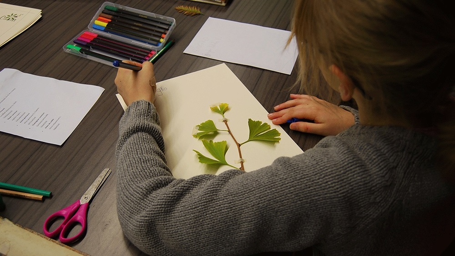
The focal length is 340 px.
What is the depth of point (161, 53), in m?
0.900
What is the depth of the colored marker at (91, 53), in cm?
90.5
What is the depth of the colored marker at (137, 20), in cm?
93.7
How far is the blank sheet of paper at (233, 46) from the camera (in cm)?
92.0
